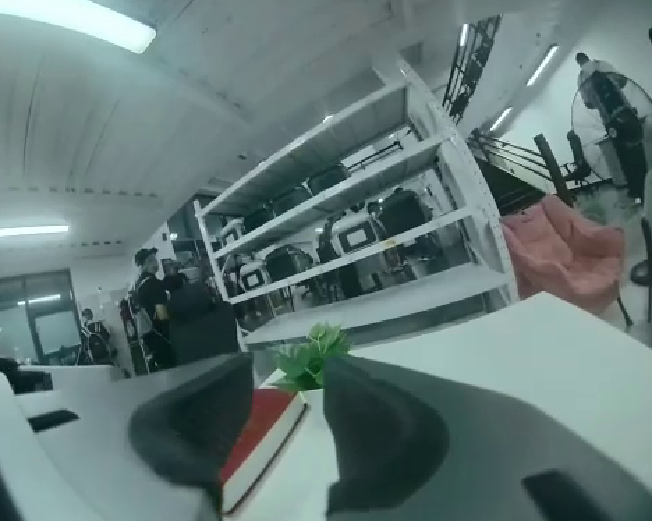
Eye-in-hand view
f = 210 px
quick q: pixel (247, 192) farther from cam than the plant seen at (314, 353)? yes
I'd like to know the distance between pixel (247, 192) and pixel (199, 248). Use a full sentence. Pixel (247, 192) and pixel (199, 248) sit about 13.8 feet from each other.
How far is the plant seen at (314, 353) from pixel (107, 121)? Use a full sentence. A string stretched from the plant seen at (314, 353) to pixel (107, 121) would measure 7.7 feet.
